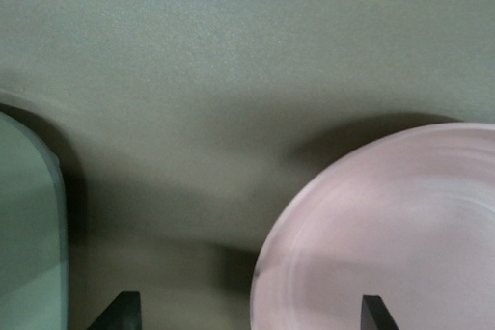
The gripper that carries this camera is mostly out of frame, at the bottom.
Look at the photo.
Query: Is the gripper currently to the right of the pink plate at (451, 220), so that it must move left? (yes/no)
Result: No
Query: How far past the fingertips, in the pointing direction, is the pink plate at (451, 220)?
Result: Around 3.8 centimetres
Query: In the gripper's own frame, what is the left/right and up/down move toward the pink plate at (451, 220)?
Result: Right: 10.4 centimetres; up: 3.4 centimetres
